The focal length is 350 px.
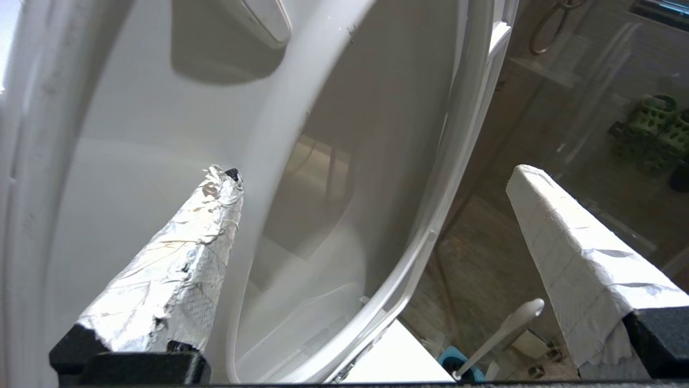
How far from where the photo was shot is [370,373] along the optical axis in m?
0.436

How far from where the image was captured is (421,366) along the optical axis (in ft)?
1.535

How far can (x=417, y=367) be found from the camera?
0.467m

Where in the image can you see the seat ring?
(431,226)
